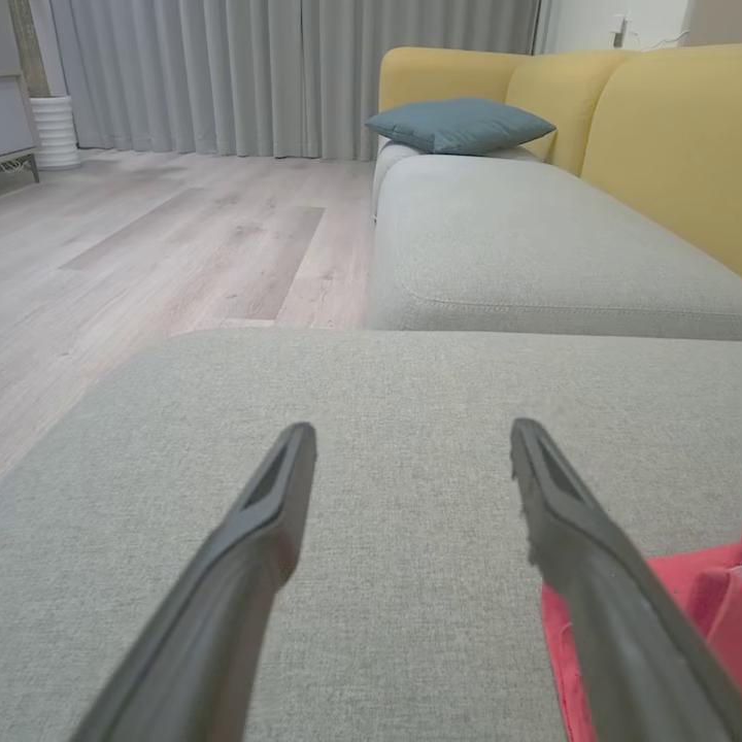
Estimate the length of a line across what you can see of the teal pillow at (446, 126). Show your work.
Actual span ~ 64.1 cm
Endpoints: (367, 126), (553, 126)
Apparent span = 553 - 367 = 186 px
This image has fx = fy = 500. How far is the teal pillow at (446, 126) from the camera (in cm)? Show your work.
Distance from the camera = focal length * actual span / apparent span = 500 * 64.1 / 186 = 172.3 cm
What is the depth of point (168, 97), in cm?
324.3
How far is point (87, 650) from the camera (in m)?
0.206
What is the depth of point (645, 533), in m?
0.260
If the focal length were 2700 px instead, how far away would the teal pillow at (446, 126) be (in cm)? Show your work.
Distance from the camera = focal length * actual span / apparent span = 2700 * 64.1 / 186 = 930.5 cm
